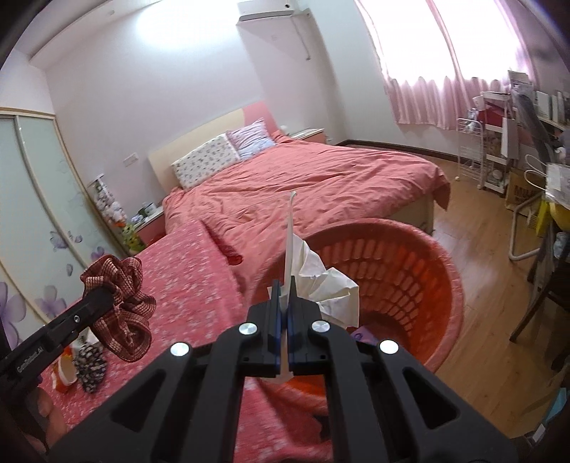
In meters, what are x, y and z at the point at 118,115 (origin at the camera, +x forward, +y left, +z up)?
(1.630, 1.823, 1.287)

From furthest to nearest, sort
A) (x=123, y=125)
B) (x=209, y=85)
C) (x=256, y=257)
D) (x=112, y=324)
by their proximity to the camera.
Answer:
1. (x=209, y=85)
2. (x=123, y=125)
3. (x=256, y=257)
4. (x=112, y=324)

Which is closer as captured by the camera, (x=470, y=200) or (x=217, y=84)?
(x=470, y=200)

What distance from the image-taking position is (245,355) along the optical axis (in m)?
0.069

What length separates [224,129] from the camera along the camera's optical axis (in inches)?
85.42

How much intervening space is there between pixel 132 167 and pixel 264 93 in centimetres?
177.1

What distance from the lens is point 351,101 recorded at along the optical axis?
2480 mm

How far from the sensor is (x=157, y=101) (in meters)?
1.792

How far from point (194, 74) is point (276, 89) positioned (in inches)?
40.98

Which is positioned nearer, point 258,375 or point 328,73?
point 258,375

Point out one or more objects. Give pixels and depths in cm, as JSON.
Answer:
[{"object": "coral-pink duvet", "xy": [320, 177], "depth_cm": 115.4}, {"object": "white tissue paper", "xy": [320, 281], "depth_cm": 13.6}, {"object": "bedspread", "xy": [185, 270], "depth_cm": 37.6}, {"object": "basket", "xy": [409, 270], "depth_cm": 29.8}, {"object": "woven strap", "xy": [120, 306], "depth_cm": 13.8}]

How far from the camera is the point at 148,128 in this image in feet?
6.114

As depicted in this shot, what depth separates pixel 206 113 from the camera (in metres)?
2.098

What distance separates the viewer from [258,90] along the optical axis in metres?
2.243

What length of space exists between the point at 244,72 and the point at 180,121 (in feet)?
3.148

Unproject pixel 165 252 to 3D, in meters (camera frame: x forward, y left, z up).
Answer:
(0.473, 0.285, -0.047)

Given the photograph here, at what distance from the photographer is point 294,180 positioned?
1.253m

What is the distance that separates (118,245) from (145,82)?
192.5 cm
